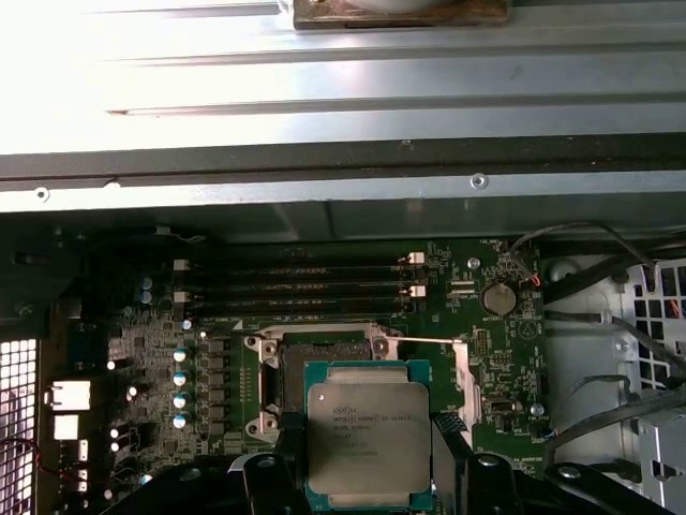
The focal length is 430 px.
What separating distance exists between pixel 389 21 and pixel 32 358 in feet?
1.050

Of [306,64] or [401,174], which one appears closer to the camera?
[401,174]

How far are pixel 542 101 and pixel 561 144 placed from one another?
7.99 inches

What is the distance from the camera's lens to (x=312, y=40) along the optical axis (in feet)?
1.014

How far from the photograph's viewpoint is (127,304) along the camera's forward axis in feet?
0.917

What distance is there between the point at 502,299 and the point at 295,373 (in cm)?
14.0

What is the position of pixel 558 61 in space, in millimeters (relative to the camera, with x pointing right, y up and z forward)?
(156, 145, 302)

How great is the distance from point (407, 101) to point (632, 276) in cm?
19.4

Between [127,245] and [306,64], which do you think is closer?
[127,245]

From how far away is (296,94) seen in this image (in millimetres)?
306

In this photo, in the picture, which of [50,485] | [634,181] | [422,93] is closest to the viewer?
[634,181]

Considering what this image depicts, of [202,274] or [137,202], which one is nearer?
[137,202]

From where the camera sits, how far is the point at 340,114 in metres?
0.304

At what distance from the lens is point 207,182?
0.133m

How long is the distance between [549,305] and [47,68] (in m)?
0.403

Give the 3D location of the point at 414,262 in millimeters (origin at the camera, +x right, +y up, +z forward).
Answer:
(44, 0, 263)

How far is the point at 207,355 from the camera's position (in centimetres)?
27.4

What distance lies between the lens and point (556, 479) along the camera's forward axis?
9.6 centimetres

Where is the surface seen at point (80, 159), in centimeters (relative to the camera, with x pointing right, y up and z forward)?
(-8.3, 3.3, 13.4)

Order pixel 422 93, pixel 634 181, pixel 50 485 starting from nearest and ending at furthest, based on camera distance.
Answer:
pixel 634 181, pixel 50 485, pixel 422 93

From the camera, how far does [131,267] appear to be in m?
0.281

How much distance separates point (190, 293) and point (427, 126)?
0.650 ft

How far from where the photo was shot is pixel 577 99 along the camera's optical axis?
0.299 metres
